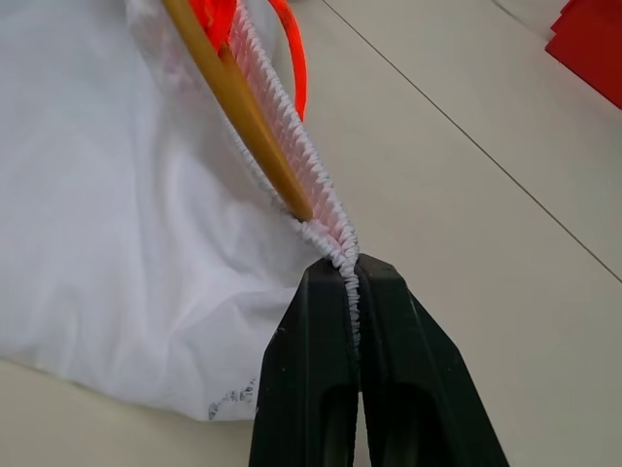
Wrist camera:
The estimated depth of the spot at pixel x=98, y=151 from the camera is 17 centimeters.
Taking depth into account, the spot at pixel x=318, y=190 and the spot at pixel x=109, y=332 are 10 centimeters apart.
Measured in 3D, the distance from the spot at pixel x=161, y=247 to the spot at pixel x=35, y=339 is 5 centimeters.
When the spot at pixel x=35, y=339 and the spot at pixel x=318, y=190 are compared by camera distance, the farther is the spot at pixel x=35, y=339.
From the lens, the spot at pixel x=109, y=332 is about 14 centimeters away.
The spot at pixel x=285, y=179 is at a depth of 9 centimeters.
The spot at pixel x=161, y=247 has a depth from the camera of 15 centimeters.
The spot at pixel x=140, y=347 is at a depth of 14 centimeters.
